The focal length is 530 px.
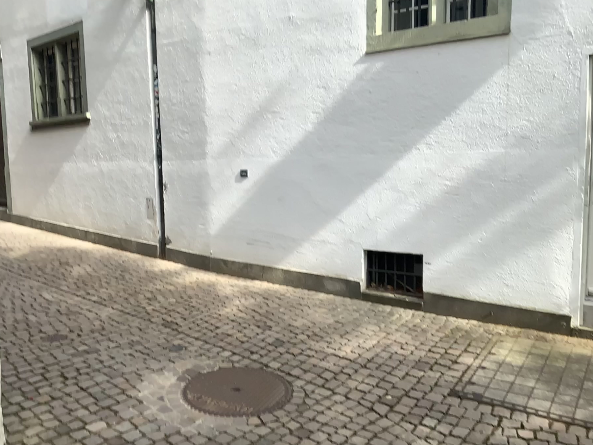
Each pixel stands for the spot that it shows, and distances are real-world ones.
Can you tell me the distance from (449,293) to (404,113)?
1.66 meters

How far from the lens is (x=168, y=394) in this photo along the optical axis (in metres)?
3.48

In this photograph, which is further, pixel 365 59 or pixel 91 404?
pixel 365 59

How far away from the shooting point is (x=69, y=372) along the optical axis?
3.71 meters

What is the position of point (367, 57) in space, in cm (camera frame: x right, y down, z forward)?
(67, -155, 492)

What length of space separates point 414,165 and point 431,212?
1.48ft

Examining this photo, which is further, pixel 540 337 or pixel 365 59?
pixel 365 59

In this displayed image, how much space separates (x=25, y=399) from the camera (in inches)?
129

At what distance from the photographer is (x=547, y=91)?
4082mm

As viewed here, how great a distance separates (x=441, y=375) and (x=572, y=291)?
4.25 feet

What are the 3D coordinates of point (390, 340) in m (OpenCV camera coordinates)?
(0.78, 0.99, 4.40)

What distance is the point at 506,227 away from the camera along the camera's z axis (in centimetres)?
435

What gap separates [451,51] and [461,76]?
23 cm

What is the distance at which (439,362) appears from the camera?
3937mm

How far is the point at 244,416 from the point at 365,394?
2.75ft

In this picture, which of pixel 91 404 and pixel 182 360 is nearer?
pixel 91 404

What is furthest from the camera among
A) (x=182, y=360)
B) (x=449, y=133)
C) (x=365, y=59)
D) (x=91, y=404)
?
(x=365, y=59)

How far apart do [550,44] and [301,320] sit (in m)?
3.11

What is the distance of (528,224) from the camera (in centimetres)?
425

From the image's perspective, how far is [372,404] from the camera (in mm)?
3407

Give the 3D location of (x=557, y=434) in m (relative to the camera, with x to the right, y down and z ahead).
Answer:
(1.46, 1.19, 2.96)

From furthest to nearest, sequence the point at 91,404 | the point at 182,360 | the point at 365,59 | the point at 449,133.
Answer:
1. the point at 365,59
2. the point at 449,133
3. the point at 182,360
4. the point at 91,404

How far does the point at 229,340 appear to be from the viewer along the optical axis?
4.52m
